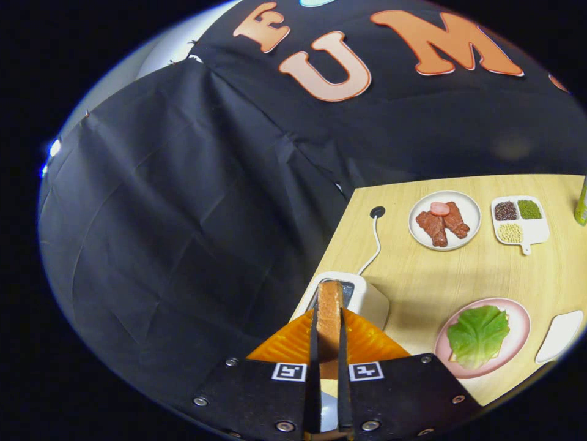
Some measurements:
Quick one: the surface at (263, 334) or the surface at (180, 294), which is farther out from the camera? the surface at (263, 334)
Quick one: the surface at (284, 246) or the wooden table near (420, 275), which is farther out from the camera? the surface at (284, 246)
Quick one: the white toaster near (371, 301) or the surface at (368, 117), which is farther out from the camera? the surface at (368, 117)
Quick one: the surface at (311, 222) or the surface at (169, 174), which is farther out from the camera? the surface at (311, 222)
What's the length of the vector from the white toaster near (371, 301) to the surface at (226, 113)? 39.7 inches
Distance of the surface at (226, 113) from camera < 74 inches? yes
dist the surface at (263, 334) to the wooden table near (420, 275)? 29.7 inches
